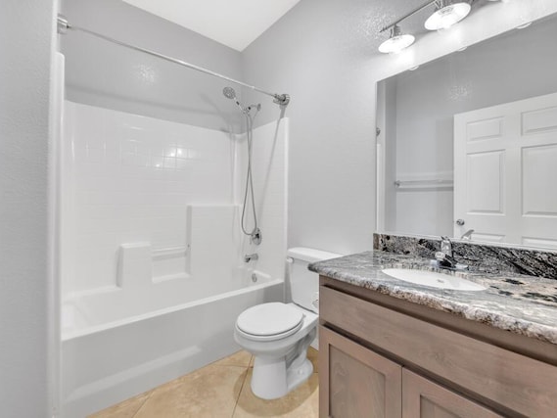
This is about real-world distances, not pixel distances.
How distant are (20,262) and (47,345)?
0.32 meters

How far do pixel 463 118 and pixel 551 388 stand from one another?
108 cm

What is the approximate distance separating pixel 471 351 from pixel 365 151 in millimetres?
1151

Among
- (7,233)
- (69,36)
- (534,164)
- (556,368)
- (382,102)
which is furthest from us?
(69,36)

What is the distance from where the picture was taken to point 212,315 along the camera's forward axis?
1.68m

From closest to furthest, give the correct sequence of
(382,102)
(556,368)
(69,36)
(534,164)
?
1. (556,368)
2. (534,164)
3. (382,102)
4. (69,36)

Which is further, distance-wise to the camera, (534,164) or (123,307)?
(123,307)

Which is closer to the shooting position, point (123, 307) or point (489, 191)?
point (489, 191)

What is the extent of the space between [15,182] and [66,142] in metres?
1.20

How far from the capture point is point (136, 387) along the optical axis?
4.63ft

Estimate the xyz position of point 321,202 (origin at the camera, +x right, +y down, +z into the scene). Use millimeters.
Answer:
(311, -50, 1845)

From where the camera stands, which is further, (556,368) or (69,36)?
(69,36)

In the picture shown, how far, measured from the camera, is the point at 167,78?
224 centimetres

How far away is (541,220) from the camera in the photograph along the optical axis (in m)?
1.01

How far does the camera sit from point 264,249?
2.35m

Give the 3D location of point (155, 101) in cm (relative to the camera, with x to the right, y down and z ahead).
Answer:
(-109, -95, 218)

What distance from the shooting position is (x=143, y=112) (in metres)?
2.12

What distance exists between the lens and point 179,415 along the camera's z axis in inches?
51.1

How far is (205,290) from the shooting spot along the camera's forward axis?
2343 mm

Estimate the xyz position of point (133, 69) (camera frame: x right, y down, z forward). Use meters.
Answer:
(-1.22, -1.17, 2.08)

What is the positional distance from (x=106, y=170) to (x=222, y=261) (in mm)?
1262

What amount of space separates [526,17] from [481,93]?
29cm

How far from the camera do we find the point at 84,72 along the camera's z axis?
186 cm
